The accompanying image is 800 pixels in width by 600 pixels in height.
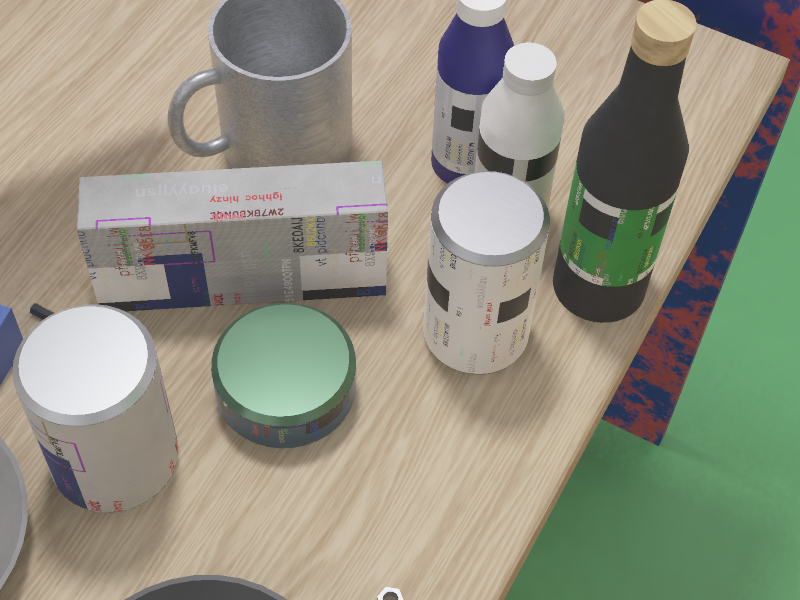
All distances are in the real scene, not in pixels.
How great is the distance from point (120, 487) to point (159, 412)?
0.053 m

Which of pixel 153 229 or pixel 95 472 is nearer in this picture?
pixel 95 472

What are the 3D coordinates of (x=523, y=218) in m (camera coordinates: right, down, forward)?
(0.068, -0.045, 0.742)

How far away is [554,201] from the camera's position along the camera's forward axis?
90.5 centimetres

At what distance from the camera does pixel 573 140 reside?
0.936 m

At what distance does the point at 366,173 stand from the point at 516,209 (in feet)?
0.343

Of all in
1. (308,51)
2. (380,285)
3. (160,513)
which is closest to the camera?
(160,513)

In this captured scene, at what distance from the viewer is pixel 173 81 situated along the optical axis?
3.143ft

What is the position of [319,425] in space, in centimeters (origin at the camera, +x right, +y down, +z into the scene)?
(-4.7, 7.3, 78.0)

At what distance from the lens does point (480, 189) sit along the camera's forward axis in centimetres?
75.2

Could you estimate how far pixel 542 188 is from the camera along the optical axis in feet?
2.769

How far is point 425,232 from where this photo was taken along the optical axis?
2.912 feet

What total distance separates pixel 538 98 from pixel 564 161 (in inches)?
5.67

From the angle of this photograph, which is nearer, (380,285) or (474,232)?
(474,232)

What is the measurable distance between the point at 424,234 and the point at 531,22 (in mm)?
214

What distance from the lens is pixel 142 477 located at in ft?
2.448

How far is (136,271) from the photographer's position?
2.665 ft
